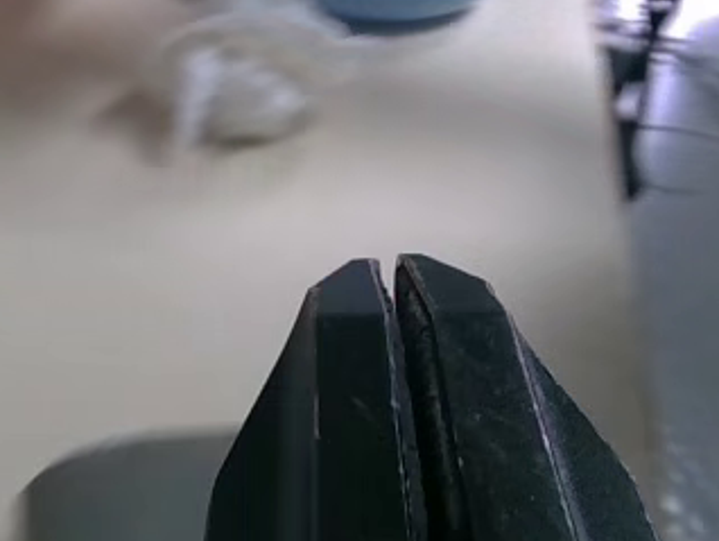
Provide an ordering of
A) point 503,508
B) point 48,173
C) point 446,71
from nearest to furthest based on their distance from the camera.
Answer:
point 503,508, point 48,173, point 446,71

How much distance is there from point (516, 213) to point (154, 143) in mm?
135

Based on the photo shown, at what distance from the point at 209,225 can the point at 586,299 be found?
127mm

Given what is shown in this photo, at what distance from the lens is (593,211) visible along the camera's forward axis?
345 millimetres

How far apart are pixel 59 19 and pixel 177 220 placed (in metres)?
0.15

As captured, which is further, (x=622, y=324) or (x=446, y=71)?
(x=446, y=71)

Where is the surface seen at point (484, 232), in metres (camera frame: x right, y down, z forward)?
(0.044, -0.014, 0.320)

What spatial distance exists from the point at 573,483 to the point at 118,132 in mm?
282

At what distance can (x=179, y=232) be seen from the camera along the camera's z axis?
0.28 m

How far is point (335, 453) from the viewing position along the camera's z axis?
0.209ft

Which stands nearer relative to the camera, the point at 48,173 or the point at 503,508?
the point at 503,508

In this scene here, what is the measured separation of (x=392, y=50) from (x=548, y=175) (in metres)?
0.11

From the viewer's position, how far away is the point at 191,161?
1.037ft

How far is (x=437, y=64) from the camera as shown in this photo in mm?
419

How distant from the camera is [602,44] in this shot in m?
0.48

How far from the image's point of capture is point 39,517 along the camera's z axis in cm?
18.2

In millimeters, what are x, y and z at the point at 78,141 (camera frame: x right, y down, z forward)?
(-100, -46, 311)

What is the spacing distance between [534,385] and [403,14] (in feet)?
1.29

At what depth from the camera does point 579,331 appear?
28.9 centimetres

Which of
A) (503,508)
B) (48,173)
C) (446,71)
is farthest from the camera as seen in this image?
(446,71)

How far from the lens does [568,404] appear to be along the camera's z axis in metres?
0.07

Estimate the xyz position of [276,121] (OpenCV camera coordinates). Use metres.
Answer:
(-0.032, -0.057, 0.337)
